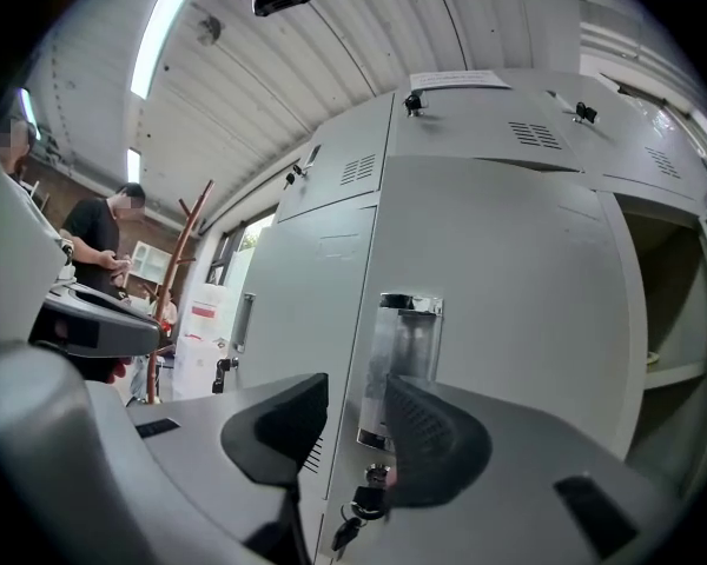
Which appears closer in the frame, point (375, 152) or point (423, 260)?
point (423, 260)

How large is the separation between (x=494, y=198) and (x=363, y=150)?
0.904ft

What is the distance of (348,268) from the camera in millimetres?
229

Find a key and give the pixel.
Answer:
(358,513)

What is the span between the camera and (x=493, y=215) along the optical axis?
151 millimetres

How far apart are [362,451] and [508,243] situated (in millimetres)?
261

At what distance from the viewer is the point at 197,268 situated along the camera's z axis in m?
2.977

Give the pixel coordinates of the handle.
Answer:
(405, 360)

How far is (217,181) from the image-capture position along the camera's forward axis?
2257mm

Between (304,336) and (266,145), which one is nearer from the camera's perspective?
(304,336)

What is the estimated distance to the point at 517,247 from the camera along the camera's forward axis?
132 mm

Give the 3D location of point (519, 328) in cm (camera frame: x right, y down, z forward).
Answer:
(13.9, 3.9, 11.5)

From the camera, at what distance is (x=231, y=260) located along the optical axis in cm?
271.8

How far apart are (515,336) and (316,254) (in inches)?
10.30

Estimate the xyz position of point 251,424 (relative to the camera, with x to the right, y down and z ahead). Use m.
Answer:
(-0.033, 0.045, 0.043)

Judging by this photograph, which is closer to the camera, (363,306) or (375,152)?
(363,306)

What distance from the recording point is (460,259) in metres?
0.157

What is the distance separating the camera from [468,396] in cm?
6.3

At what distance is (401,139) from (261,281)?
0.336 m
